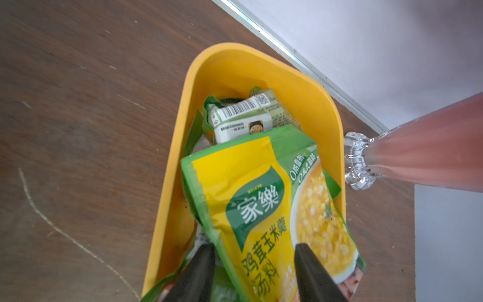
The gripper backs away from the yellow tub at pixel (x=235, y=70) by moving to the right.
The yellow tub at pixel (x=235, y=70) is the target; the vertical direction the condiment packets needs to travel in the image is up.
